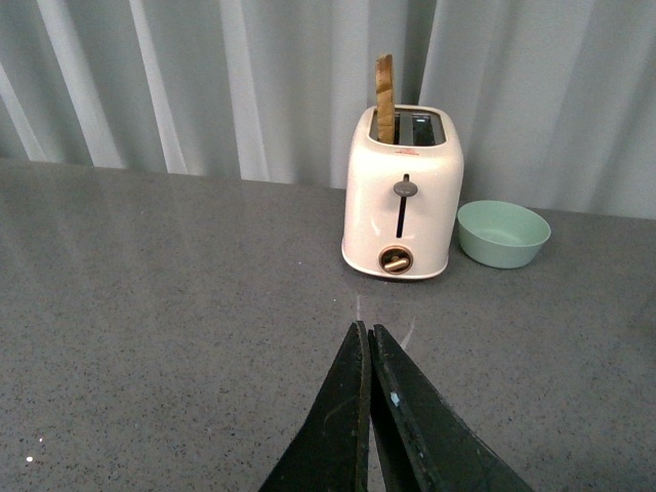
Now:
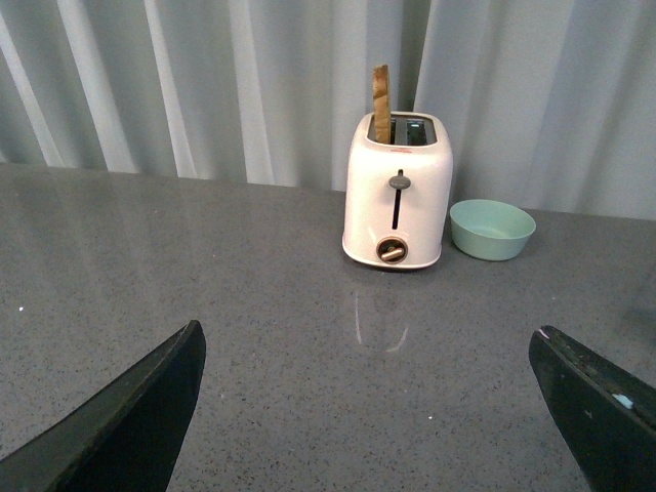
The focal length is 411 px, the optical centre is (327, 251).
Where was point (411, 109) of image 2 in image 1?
[416, 101]
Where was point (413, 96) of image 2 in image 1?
[419, 88]
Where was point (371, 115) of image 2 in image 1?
[373, 109]
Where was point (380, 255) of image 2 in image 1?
[383, 265]
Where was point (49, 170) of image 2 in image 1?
[31, 165]
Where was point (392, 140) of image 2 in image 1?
[396, 138]
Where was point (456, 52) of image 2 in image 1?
[466, 40]
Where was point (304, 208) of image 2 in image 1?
[301, 208]
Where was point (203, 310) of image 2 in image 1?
[190, 326]
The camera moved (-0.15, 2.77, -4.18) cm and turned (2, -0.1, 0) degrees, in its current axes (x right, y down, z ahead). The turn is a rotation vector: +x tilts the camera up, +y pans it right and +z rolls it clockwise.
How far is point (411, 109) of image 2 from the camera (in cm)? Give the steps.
Match in image 1: (416, 101)
Lens distortion: small
Without the rotation = (416, 101) rotated by (-2, 0.1, 0) degrees = (416, 117)
Disparity in y = 117 - 109 = 8 px, too small to triangulate
Depth by eye ~ 66.7 cm
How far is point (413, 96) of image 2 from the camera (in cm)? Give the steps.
Match in image 1: (419, 88)
Lens distortion: small
Without the rotation = (419, 88) rotated by (-2, 0.1, 0) degrees = (419, 104)
Disparity in y = 104 - 96 = 8 px, too small to triangulate
Depth by eye ~ 65.8 cm
